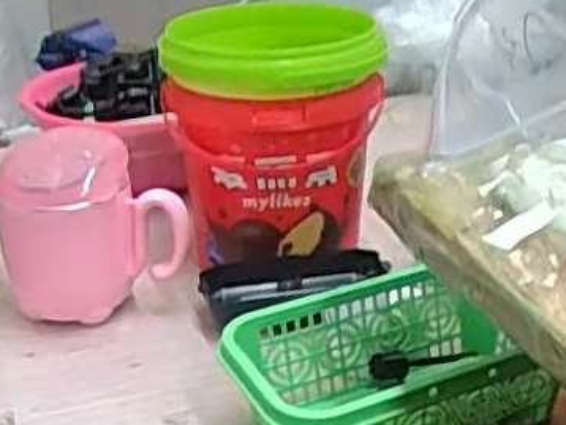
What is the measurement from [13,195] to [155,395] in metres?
0.137

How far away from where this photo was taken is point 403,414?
38.4cm

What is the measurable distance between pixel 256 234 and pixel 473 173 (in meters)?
0.222

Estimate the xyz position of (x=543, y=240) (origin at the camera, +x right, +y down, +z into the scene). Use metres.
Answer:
(0.086, 0.009, 0.308)

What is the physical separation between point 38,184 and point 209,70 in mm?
114

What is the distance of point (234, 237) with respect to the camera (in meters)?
0.562

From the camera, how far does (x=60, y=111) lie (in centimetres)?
69.4

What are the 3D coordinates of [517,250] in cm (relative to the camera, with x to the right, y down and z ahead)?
(7.8, 1.3, 30.8)

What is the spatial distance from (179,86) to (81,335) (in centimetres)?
15.9

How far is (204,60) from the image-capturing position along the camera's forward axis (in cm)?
53.2

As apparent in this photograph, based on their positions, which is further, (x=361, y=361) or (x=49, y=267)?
(x=49, y=267)

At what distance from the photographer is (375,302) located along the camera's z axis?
0.463m

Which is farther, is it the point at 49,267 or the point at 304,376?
the point at 49,267

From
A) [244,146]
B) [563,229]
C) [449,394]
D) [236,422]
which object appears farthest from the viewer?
[244,146]

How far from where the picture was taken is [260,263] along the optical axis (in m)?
0.564

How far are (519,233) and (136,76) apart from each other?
441 millimetres

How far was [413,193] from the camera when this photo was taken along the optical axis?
376 mm

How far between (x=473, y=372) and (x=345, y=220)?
0.196 metres

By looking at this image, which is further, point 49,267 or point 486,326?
point 49,267

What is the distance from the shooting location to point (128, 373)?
0.504 metres

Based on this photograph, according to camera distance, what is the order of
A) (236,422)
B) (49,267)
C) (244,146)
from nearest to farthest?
(236,422)
(244,146)
(49,267)

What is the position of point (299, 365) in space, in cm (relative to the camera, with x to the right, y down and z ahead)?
(0.8, 7.6, 45.4)

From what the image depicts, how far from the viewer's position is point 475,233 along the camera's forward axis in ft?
1.074
